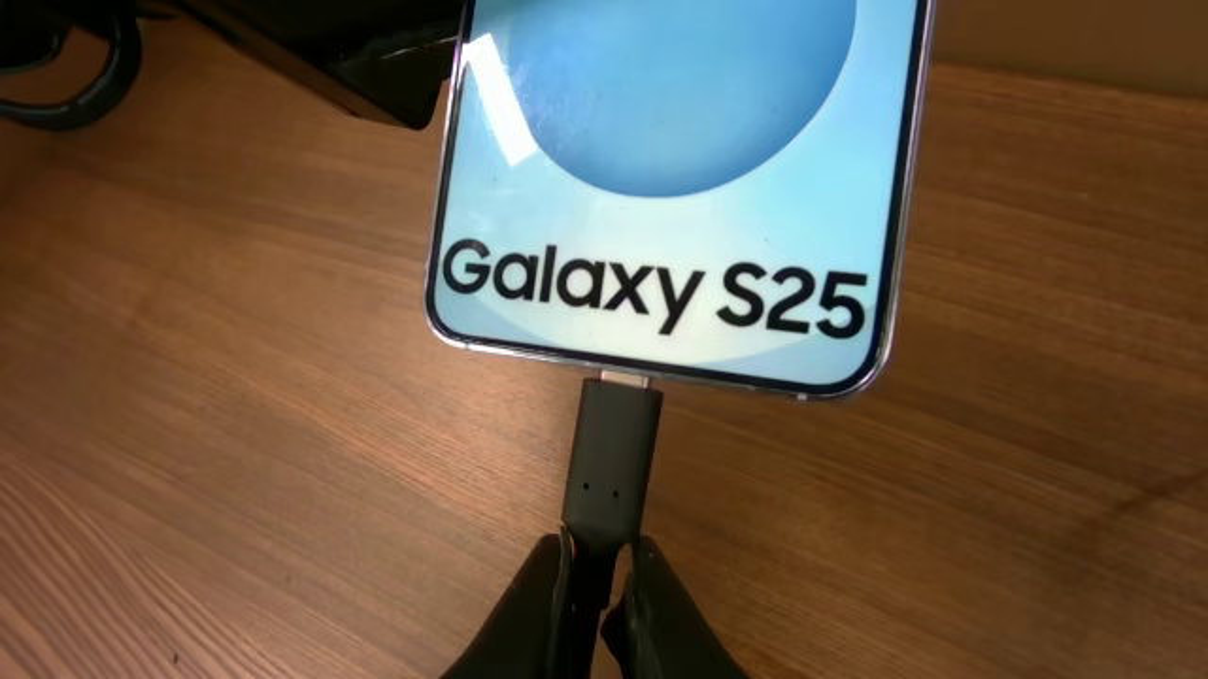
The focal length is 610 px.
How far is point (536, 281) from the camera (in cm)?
9.1
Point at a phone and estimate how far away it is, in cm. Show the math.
Location: (676, 163)
Endpoints: (446, 143), (906, 204)
Apparent size = √((906 − 446)² + (204 − 143)²) = 464 px
True size ≈ 6.8 cm
Depth = focal length × true size / apparent size = 610 × 6.8 / 464 = 8.9 cm
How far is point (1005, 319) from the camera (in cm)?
32.6
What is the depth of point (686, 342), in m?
0.085
